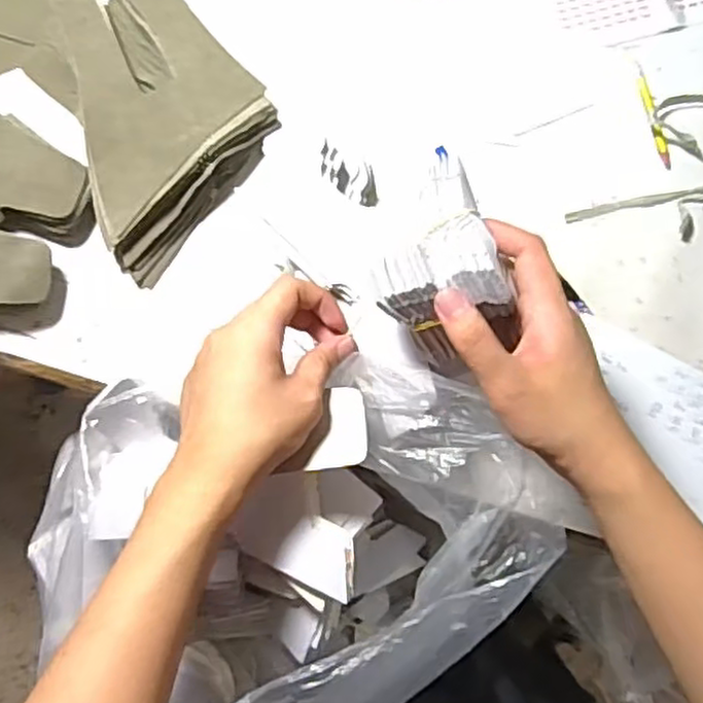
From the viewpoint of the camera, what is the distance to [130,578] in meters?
0.374

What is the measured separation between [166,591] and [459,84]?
0.443 m

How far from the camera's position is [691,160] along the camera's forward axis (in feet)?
1.903

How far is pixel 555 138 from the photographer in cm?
58.9

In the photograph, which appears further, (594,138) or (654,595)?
(594,138)

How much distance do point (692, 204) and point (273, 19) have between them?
0.367 meters

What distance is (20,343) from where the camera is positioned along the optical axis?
21.09 inches

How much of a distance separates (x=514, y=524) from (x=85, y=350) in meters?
0.327

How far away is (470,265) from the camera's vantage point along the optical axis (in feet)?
1.259

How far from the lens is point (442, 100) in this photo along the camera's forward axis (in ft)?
1.936

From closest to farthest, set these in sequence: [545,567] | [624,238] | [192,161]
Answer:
1. [545,567]
2. [192,161]
3. [624,238]

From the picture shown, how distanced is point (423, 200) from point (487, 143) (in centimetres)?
7.8

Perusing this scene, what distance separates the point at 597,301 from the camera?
569 millimetres

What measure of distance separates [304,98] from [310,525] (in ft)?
1.067

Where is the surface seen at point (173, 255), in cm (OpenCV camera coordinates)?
(-13.2, -7.2, 54.9)

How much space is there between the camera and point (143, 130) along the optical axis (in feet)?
1.704

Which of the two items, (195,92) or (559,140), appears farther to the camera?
(559,140)

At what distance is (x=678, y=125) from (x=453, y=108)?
0.182m

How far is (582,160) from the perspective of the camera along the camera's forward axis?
58.6 centimetres

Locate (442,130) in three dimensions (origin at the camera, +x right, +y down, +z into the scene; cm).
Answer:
(7.3, -17.8, 58.2)

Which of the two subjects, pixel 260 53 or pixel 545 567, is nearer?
pixel 545 567

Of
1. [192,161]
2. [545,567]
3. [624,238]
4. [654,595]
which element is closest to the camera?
[654,595]

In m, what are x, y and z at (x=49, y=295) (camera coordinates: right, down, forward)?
(-0.217, -0.040, 0.533)
